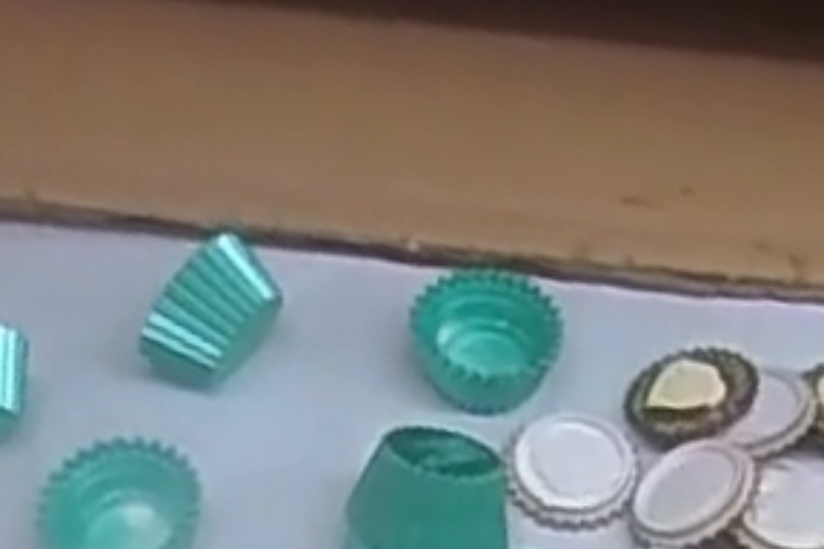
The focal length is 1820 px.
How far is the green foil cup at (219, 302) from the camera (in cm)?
40.1
